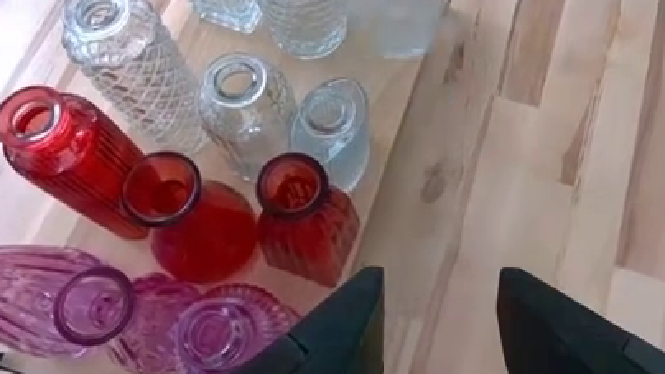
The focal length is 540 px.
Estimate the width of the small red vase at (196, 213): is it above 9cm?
Nope.
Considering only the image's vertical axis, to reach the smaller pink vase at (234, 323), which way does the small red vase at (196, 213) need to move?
Down.
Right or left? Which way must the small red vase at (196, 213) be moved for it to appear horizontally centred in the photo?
Right.
